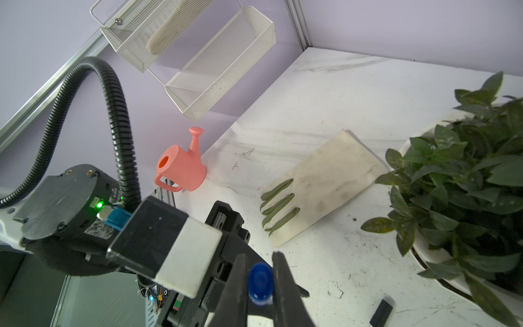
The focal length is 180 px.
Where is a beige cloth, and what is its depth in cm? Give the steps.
Position in the image: (342, 168)
Edge pixels: (272, 218), (367, 149)
Apparent size = sqrt((367 - 272)^2 + (218 - 149)^2) = 117 px
Real size ≈ 22.8 cm
Distance from the camera = focal length * real size / apparent size = 180 * 22.8 / 117 = 35.1 cm
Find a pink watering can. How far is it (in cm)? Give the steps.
Position in the image: (178, 166)
Edge pixels: (158, 161), (200, 158)
Apparent size = sqrt((200 - 158)^2 + (161 - 158)^2) = 42 px
Real size ≈ 12.4 cm
Distance from the camera = focal length * real size / apparent size = 180 * 12.4 / 42 = 53.1 cm
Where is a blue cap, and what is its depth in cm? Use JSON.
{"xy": [260, 285], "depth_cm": 7.8}
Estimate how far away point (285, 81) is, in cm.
64.5
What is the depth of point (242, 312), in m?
0.063
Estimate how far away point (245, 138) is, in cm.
59.4
